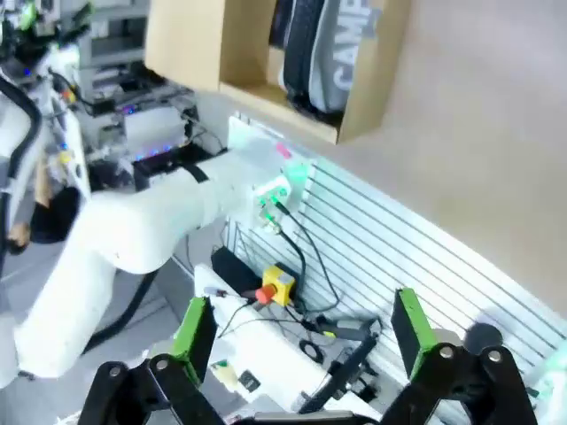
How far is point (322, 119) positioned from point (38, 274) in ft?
12.647

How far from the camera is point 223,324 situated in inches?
36.77

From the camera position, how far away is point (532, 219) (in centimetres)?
25.9

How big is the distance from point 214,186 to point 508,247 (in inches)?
18.30

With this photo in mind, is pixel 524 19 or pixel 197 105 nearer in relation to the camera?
pixel 524 19

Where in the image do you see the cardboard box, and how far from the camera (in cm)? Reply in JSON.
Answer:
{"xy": [190, 45], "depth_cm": 37.1}

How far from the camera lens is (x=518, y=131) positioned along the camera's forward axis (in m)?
0.240

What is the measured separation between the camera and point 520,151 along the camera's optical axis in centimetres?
24.6

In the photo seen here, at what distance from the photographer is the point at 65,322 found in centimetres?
39.4

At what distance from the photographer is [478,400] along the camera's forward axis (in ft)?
0.250

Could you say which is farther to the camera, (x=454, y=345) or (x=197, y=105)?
(x=197, y=105)

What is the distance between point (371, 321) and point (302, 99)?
51.0cm

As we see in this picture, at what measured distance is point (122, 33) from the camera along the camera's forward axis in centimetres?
203.8

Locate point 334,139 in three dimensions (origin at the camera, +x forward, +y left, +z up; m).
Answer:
(0.295, -0.048, 0.075)

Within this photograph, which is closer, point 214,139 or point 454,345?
point 454,345

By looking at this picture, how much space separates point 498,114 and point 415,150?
10.2 cm

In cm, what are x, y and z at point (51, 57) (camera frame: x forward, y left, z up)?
(137.6, 135.8, 95.5)

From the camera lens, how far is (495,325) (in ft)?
1.523
